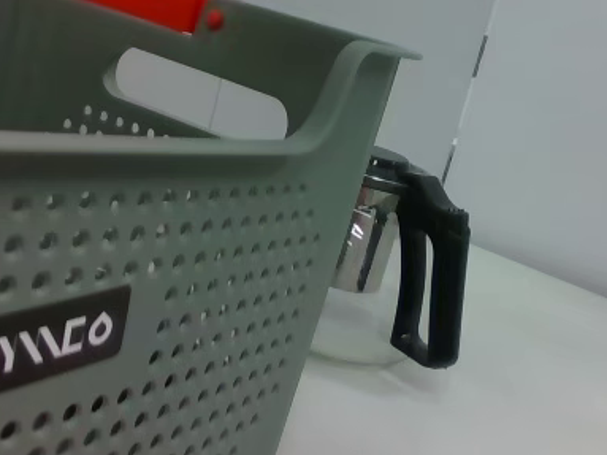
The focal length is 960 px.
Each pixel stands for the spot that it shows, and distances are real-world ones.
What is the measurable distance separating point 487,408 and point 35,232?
1.273 ft

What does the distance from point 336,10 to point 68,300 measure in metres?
0.53

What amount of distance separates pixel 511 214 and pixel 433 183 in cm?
42.1

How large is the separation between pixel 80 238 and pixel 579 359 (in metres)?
0.53

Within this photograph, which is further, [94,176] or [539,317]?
[539,317]

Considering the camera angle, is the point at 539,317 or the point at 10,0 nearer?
the point at 10,0

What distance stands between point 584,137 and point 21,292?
2.480 feet

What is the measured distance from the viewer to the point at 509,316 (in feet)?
2.50

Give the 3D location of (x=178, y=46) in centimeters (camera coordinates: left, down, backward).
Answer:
(5.9, -8.6, -45.8)

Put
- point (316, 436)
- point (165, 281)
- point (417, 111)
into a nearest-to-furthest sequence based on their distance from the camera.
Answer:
point (165, 281) → point (316, 436) → point (417, 111)

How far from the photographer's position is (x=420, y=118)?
91.2 centimetres

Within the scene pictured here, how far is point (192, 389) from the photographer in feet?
1.06

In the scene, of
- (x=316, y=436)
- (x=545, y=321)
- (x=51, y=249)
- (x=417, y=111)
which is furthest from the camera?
(x=417, y=111)

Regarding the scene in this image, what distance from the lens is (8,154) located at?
218 mm

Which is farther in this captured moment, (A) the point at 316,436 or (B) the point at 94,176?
(A) the point at 316,436

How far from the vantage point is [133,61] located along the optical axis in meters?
0.60

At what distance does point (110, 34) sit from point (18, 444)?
0.865 ft

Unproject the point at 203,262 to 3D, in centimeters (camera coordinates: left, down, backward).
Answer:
(3.1, 1.1, -30.2)

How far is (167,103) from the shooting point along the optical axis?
0.63 m

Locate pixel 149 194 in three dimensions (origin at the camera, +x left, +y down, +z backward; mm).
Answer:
(42, -9, -267)

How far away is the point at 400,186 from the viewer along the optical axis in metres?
0.55

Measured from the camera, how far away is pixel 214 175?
289mm

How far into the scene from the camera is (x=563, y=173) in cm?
92.6
